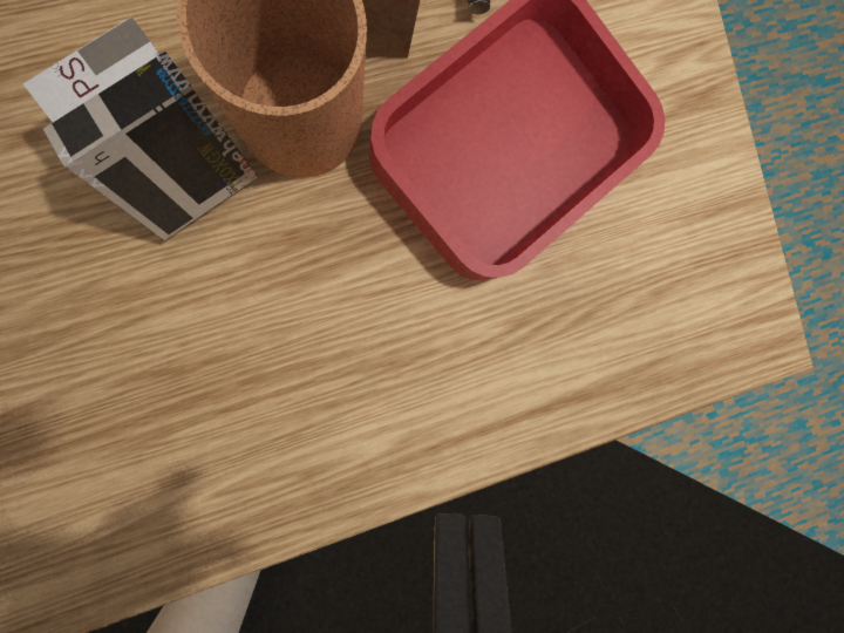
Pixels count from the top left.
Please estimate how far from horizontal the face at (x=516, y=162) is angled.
0°
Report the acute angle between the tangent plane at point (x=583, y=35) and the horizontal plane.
90°
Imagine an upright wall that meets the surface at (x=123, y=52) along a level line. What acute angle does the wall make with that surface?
90°
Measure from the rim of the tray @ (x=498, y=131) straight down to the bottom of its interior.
3.3cm
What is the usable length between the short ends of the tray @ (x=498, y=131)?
17.5cm
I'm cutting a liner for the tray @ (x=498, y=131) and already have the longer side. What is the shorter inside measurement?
13.3cm
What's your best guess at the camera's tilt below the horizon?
82°
